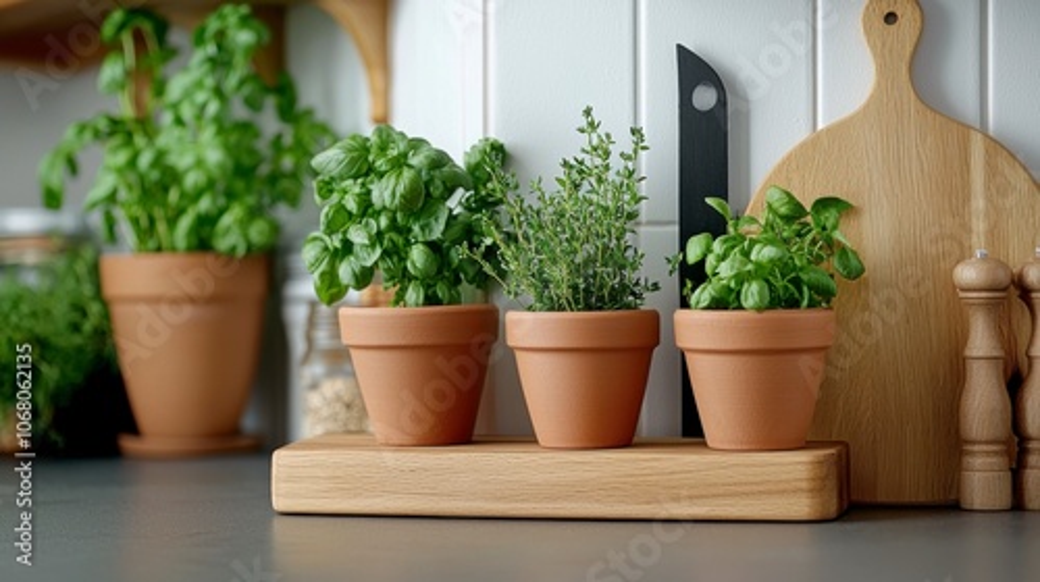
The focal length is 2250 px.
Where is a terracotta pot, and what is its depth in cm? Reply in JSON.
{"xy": [186, 346], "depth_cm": 188.4}
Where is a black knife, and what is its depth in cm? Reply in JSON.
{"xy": [697, 173], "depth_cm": 160.9}
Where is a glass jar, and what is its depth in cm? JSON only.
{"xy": [329, 379], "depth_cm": 185.7}
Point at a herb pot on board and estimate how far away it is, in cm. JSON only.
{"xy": [756, 373], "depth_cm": 147.8}
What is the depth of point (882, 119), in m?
1.570
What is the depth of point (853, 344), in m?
1.557
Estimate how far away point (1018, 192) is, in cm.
155.3
